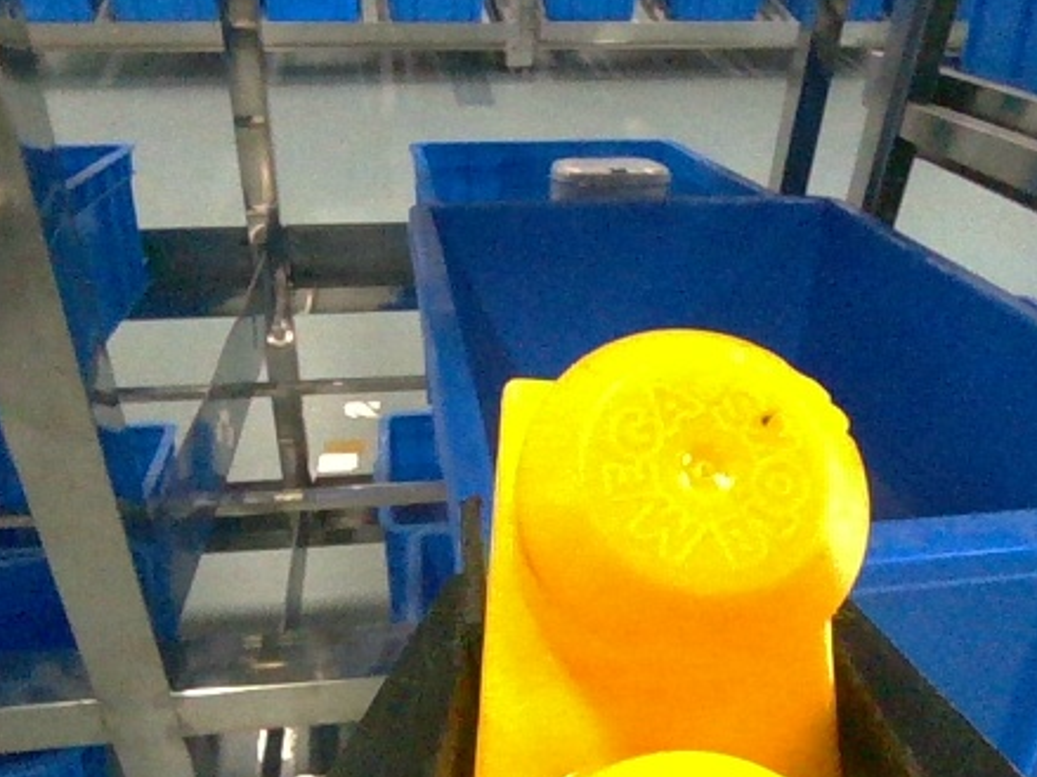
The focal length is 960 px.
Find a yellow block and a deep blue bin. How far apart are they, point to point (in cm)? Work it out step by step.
Yellow block: pixel (681, 518), depth ≈ 6.8 cm
Deep blue bin: pixel (471, 175), depth ≈ 115.7 cm
Offset across the image ≈ 29.4 cm
Depth offset = 115.7 - 6.8 = 108.9 cm
Total distance = √(offset across the image² + depth offset²) = √(29.4² + 108.9²) = 112.8 cm
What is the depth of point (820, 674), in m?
0.08
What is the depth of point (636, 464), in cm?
7.0
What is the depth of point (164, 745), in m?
0.53
